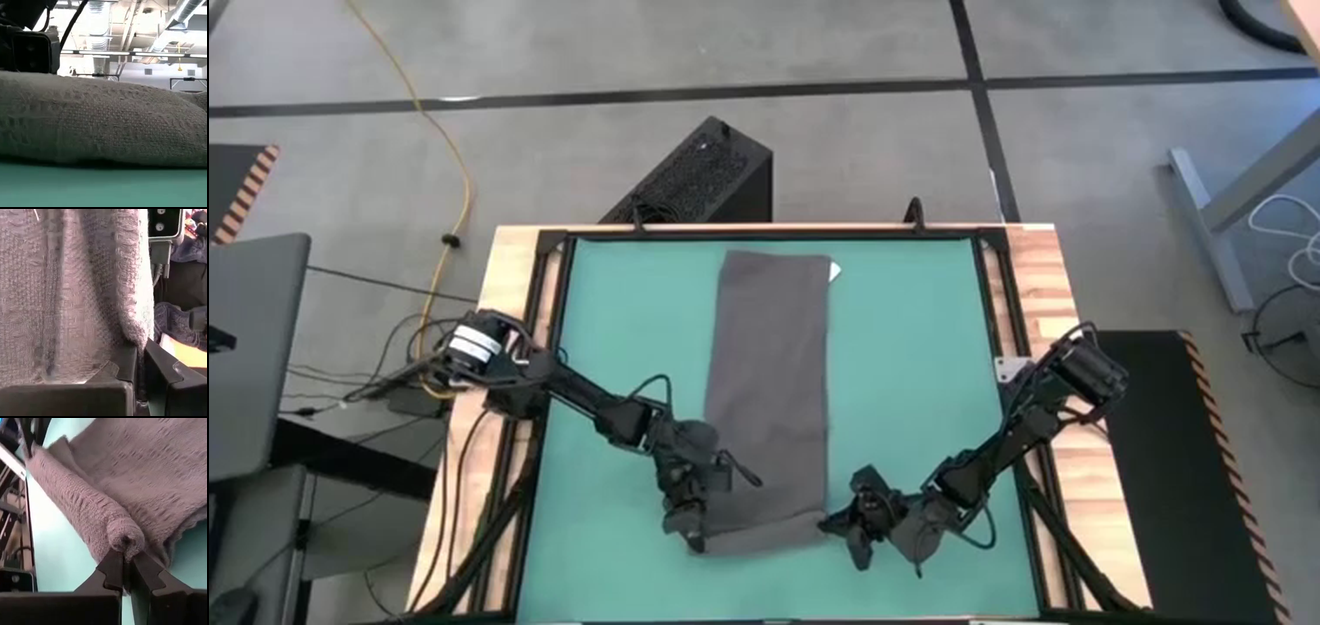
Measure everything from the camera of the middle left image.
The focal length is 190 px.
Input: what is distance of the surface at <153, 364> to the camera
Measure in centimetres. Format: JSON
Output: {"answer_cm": 7.3}
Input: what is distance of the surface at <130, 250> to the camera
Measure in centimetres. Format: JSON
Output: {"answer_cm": 9.7}
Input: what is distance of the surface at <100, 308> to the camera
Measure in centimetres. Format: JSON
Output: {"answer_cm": 12.0}
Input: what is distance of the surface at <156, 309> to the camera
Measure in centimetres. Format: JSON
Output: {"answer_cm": 56.6}
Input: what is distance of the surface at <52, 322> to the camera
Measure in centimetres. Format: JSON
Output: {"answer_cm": 12.2}
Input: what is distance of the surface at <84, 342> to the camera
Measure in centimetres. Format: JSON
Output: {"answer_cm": 12.1}
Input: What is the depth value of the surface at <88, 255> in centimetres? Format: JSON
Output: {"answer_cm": 12.0}
